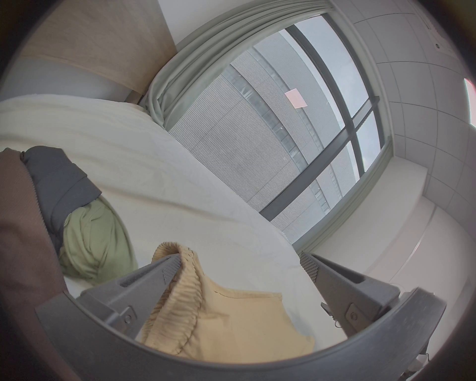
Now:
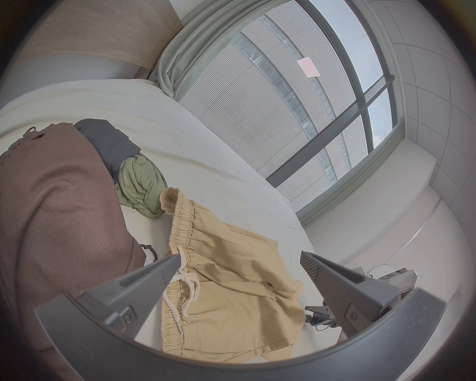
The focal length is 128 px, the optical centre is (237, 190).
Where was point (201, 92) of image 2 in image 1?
[191, 123]
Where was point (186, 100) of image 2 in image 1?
[176, 130]
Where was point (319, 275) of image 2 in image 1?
on the gripper
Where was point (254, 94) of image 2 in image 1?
[246, 126]
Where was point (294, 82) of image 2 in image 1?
[284, 114]
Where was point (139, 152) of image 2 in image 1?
[99, 197]
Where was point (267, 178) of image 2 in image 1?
[261, 212]
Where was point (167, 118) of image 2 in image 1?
[151, 149]
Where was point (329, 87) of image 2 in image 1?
[317, 117]
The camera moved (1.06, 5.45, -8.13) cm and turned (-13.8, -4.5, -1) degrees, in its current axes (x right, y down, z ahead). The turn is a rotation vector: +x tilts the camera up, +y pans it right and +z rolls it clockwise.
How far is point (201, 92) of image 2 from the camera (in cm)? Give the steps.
Same point in image 1: (191, 123)
Lens distortion: too large to triangulate
Depth ≈ 86.5 cm
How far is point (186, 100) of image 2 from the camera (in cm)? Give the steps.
Same point in image 1: (176, 130)
Lens distortion: too large to triangulate
Depth ≈ 88.2 cm
